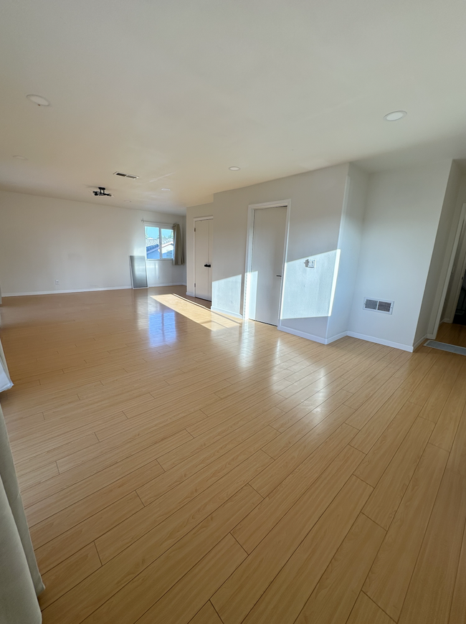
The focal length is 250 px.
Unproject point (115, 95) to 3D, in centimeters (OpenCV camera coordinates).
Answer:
(-99, -182, 209)

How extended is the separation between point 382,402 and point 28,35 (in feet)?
12.8

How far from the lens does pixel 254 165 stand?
3.64 m

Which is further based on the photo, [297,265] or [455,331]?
[455,331]

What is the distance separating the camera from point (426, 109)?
213 cm

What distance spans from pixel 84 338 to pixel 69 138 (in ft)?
8.83

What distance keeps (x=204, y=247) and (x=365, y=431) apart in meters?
5.97

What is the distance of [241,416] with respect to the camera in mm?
2203

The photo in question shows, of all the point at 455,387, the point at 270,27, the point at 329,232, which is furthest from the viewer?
the point at 329,232

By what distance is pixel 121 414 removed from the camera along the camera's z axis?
7.13 ft

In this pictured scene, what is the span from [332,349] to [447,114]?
2.85 meters

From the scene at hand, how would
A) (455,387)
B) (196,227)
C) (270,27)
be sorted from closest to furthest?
(270,27) → (455,387) → (196,227)

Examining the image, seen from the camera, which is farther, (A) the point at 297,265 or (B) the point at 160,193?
(B) the point at 160,193

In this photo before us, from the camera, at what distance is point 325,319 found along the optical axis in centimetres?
395

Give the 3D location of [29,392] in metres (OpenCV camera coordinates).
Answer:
(-2.01, 0.79, 2.45)

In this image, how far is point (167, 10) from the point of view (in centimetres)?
135

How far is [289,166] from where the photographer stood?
363 cm

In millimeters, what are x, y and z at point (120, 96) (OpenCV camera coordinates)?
(-946, -1816, 2100)

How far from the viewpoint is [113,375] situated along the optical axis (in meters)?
2.84

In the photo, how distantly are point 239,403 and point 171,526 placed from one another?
1.18 m

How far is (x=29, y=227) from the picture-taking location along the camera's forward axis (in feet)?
21.7

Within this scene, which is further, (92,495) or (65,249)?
(65,249)

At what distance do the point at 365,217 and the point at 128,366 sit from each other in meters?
4.21
